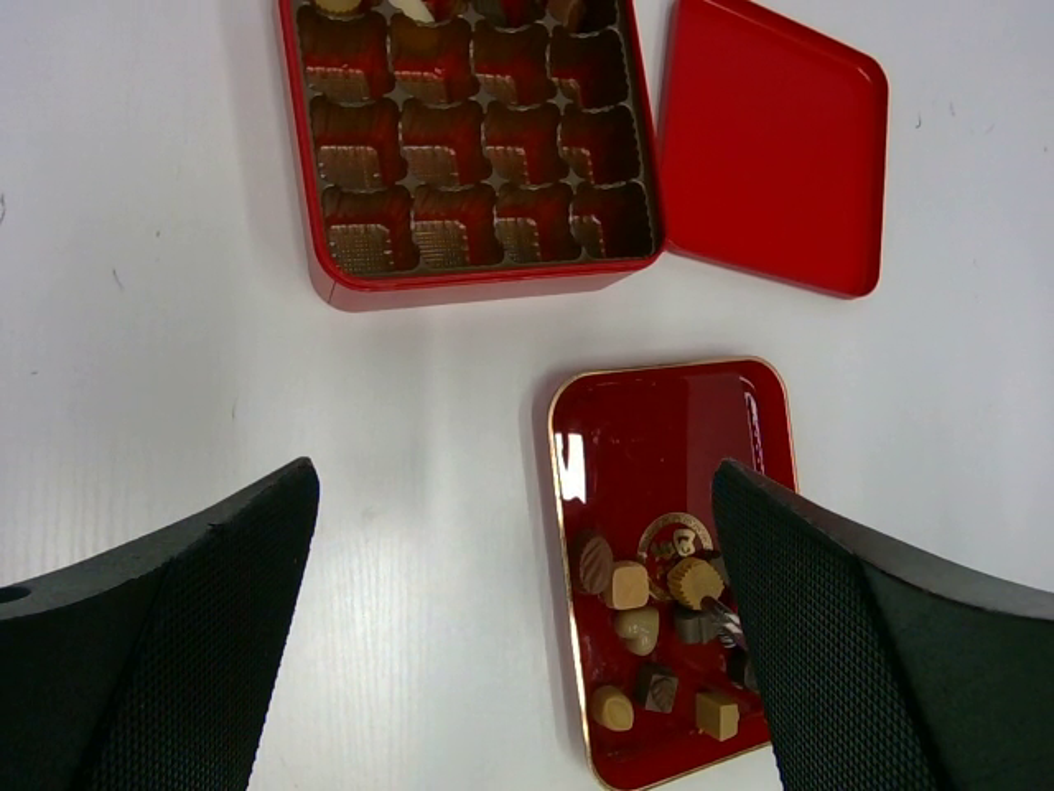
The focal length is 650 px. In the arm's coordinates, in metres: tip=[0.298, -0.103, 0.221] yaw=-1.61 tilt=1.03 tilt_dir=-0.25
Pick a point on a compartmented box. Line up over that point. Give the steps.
Compartmented box: at (478, 135)
Spot straight below the gripper: (384, 476)
Error right in the picture ≈ 0.040 m
Error up in the picture ≈ 0.182 m
Picture right, in the arm's axes = (cos(yaw), sin(yaw)) = (cos(-1.61), sin(-1.61)) = (-0.039, -0.999)
Picture up, in the arm's axes = (-sin(yaw), cos(yaw)) = (0.999, -0.039)
Move = error right × picture right + error up × picture up = 0.040 × (-0.039, -0.999) + 0.182 × (0.999, -0.039) = (0.180, -0.047) m
New position = tip + move = (0.298, -0.103) + (0.180, -0.047) = (0.478, -0.150) m
Distance to move = √(0.180² + (-0.047)²) = 0.186 m
Lined up already (within 0.02 m)? 0.186 ≥ 0.02, so no
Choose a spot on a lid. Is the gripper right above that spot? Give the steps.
Lid: at (774, 122)
Spot straight below the gripper: (384, 476)
Error right in the picture ≈ 0.260 m
Error up in the picture ≈ 0.246 m
Picture right, in the arm's axes = (cos(yaw), sin(yaw)) = (cos(-1.61), sin(-1.61)) = (-0.039, -0.999)
Picture up, in the arm's axes = (-sin(yaw), cos(yaw)) = (0.999, -0.039)
Move = error right × picture right + error up × picture up = 0.260 × (-0.039, -0.999) + 0.246 × (0.999, -0.039) = (0.236, -0.269) m
New position = tip + move = (0.298, -0.103) + (0.236, -0.269) = (0.534, -0.372) m
Distance to move = √(0.236² + (-0.269)²) = 0.358 m
Lined up (within 0.02 m)? 0.358 ≥ 0.02, so no
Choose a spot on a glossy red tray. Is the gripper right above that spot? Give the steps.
Glossy red tray: at (643, 437)
Spot straight below the gripper: (384, 476)
Error right in the picture ≈ 0.155 m
Error up in the picture ≈ 0.024 m
Picture right, in the arm's axes = (cos(yaw), sin(yaw)) = (cos(-1.61), sin(-1.61)) = (-0.039, -0.999)
Picture up, in the arm's axes = (-sin(yaw), cos(yaw)) = (0.999, -0.039)
Move = error right × picture right + error up × picture up = 0.155 × (-0.039, -0.999) + 0.024 × (0.999, -0.039) = (0.018, -0.156) m
New position = tip + move = (0.298, -0.103) + (0.018, -0.156) = (0.316, -0.259) m
Distance to move = √(0.018² + (-0.156)²) = 0.157 m
Lined up (within 0.02 m)? 0.157 ≥ 0.02, so no
